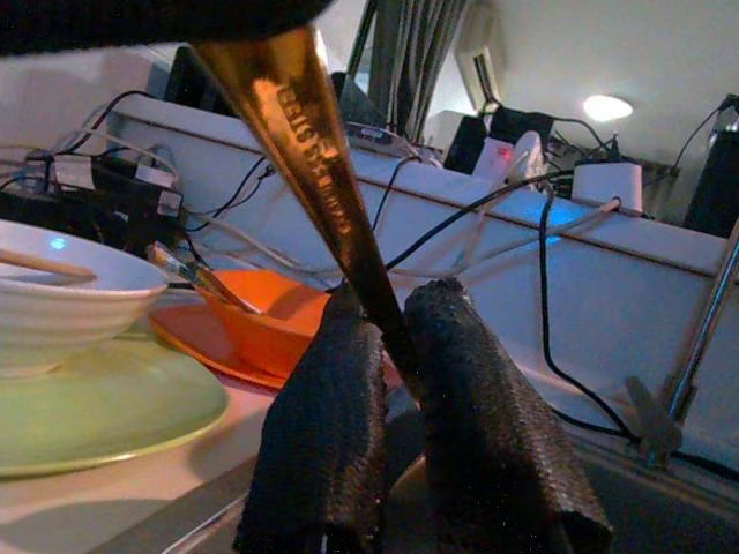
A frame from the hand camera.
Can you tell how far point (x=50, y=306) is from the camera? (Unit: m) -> 0.218
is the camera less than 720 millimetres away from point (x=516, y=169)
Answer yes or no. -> Yes.
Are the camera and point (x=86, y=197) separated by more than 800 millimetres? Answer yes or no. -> No.
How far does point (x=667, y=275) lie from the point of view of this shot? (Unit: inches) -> 18.6
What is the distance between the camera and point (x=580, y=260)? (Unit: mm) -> 500
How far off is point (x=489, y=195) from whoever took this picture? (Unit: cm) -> 50.4
